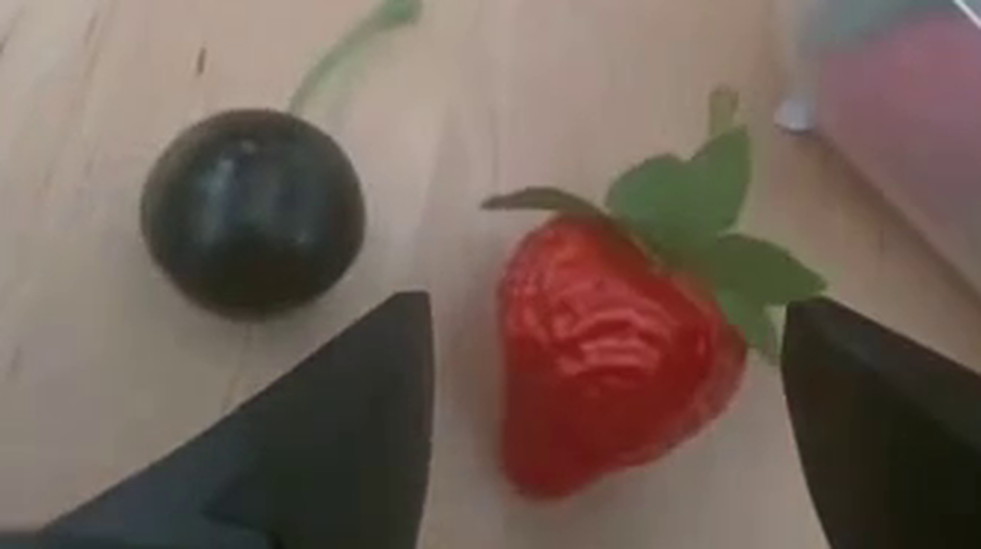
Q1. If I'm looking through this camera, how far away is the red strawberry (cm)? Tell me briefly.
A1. Approximately 11.1 cm.

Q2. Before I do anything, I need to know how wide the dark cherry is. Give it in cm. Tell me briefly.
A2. 2.4 cm, roughly.

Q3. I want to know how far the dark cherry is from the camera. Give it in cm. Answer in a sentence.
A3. That's 10.4 cm.

